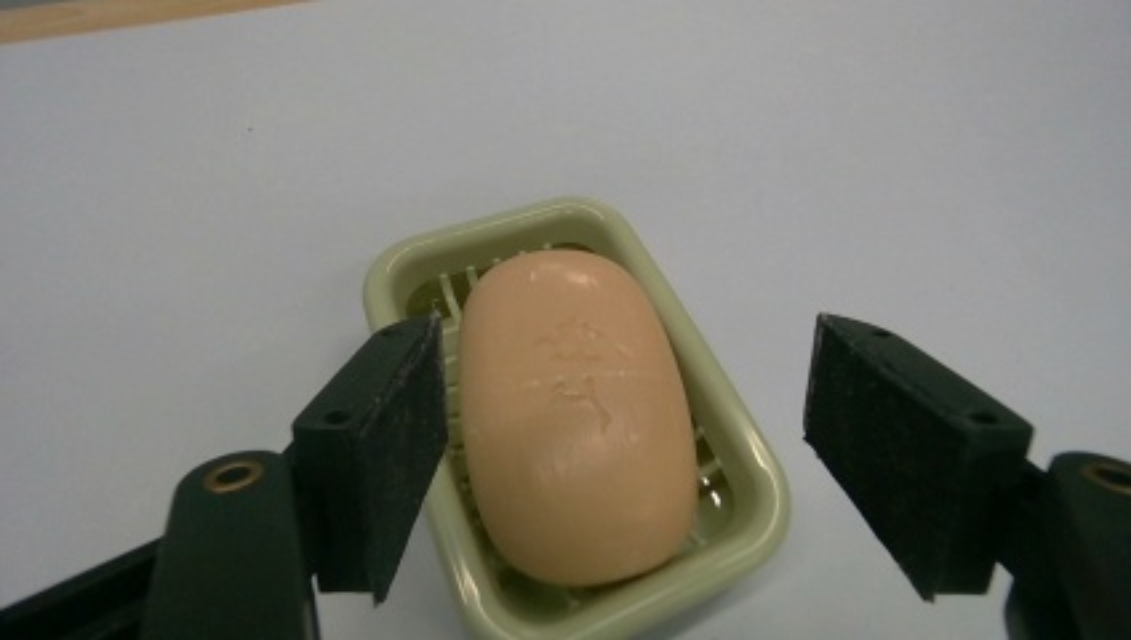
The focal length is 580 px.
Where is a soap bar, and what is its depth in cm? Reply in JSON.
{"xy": [580, 438], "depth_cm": 12.8}
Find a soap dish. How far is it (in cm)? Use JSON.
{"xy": [425, 273], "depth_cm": 17.8}
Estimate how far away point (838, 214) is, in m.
0.239
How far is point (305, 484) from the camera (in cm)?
6.7
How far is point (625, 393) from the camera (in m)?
0.134
